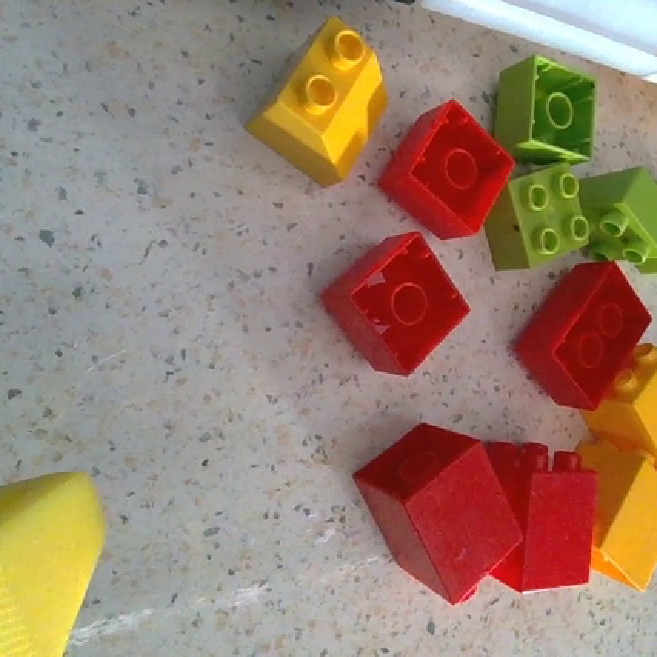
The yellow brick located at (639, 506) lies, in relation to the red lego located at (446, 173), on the right side of it in the image.
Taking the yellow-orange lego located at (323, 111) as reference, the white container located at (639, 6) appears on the right side in the photo.
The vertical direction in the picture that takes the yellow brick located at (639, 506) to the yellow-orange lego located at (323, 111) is up.
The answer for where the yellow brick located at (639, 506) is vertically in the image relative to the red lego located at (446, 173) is down.
